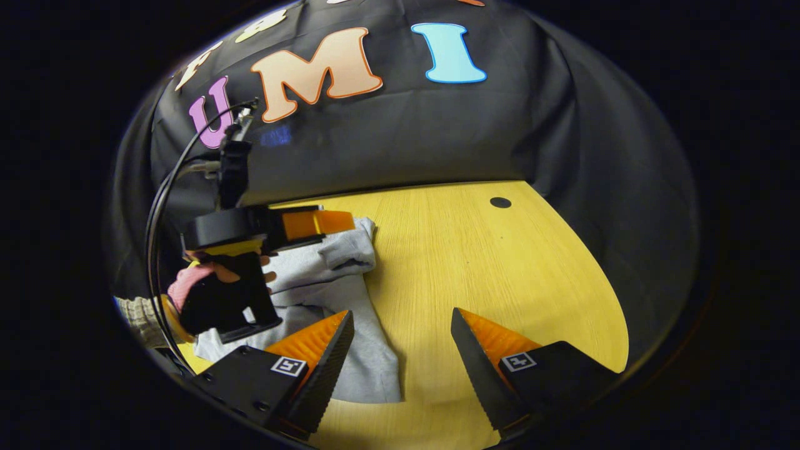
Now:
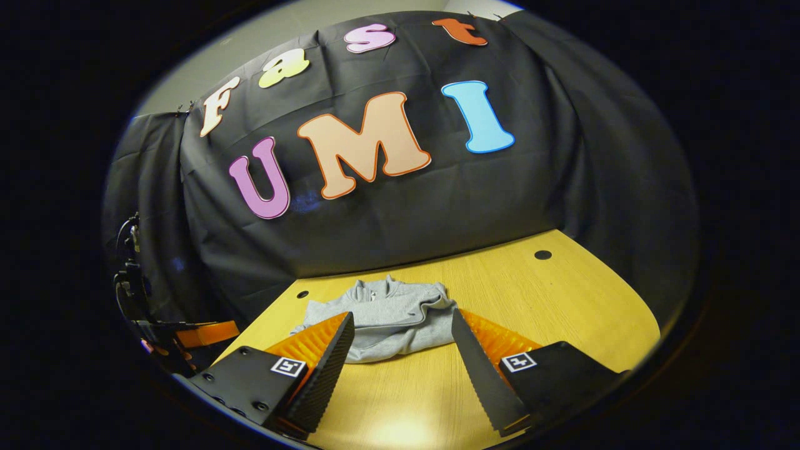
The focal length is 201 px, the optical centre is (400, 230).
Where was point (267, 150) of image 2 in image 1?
[220, 87]
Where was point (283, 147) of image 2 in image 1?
[235, 83]
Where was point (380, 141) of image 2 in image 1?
[329, 67]
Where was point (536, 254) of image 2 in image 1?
[493, 200]
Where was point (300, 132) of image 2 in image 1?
[253, 68]
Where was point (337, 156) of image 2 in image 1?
[283, 83]
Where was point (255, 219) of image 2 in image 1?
[204, 151]
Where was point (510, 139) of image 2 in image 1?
[481, 75]
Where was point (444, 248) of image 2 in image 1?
[386, 180]
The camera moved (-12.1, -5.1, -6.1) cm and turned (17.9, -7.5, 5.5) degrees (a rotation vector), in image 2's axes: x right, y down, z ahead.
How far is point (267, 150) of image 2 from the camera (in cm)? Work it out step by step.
Match in image 1: (220, 87)
Lens distortion: too large to triangulate
Depth by eye: about 56.1 cm
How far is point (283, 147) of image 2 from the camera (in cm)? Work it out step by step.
Match in image 1: (235, 83)
Lens distortion: too large to triangulate
Depth by eye: about 57.1 cm
